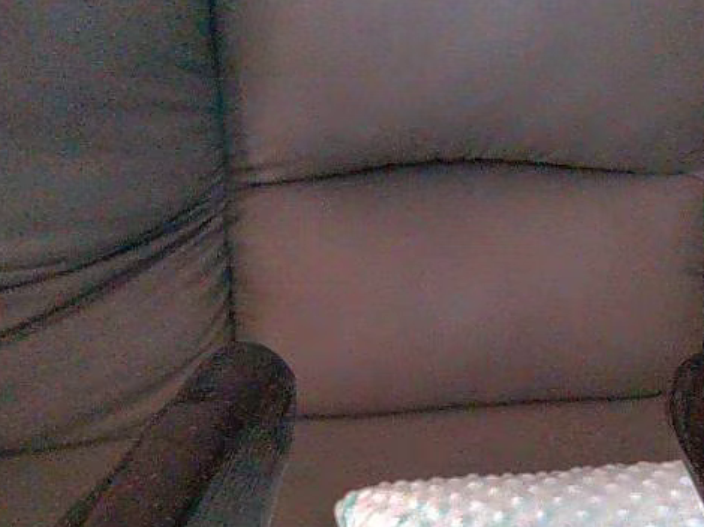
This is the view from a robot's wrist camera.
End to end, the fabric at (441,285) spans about 0.509 m.
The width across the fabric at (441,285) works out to 0.244 m.
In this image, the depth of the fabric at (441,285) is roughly 0.612 m.
